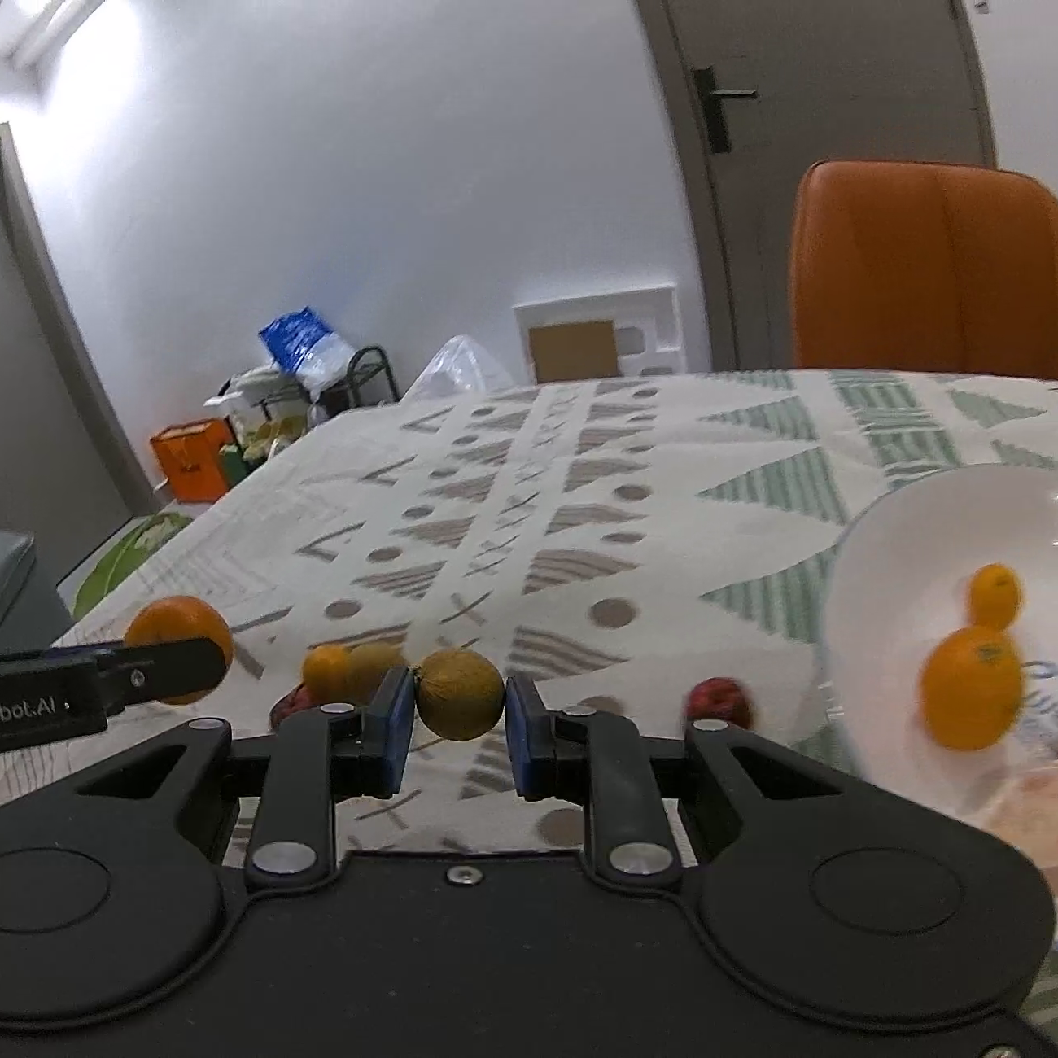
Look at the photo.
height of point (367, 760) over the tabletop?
98mm
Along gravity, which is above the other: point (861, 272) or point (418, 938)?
Point (418, 938)
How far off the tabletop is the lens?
170mm
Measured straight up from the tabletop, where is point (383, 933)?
119mm
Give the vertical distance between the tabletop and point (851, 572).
33mm
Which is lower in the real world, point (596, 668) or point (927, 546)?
Point (596, 668)
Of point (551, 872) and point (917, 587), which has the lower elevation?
Point (917, 587)
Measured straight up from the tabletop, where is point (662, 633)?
0mm
